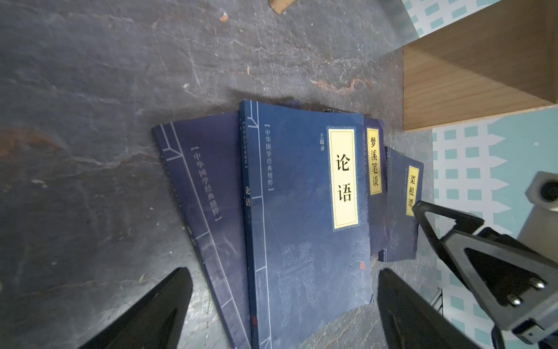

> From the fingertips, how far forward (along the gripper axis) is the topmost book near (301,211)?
2.9 inches
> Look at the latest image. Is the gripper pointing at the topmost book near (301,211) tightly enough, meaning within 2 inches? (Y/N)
Y
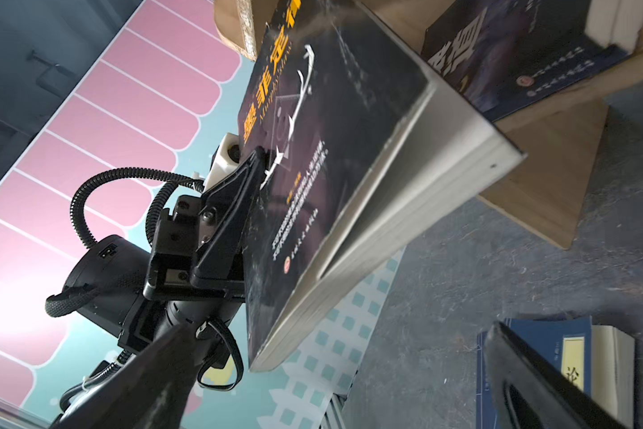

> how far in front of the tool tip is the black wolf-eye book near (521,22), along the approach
5.4 inches
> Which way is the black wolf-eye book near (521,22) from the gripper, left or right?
right
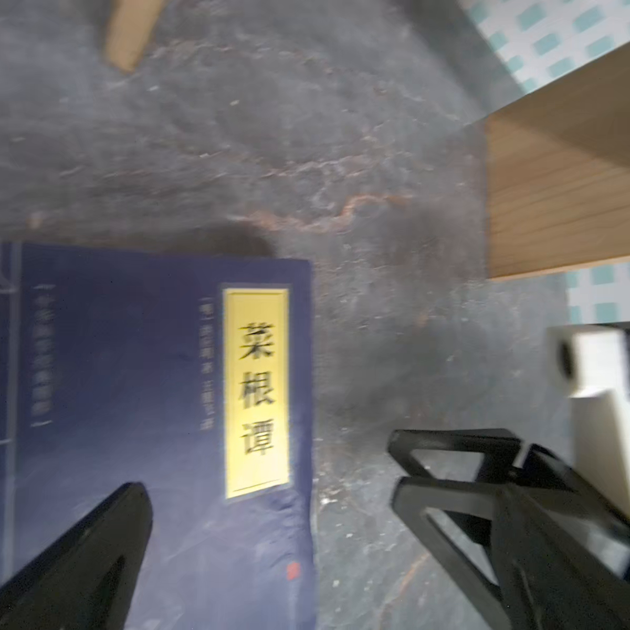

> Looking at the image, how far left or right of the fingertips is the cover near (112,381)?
left by 3.2 inches
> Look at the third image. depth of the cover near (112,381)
5.7 inches
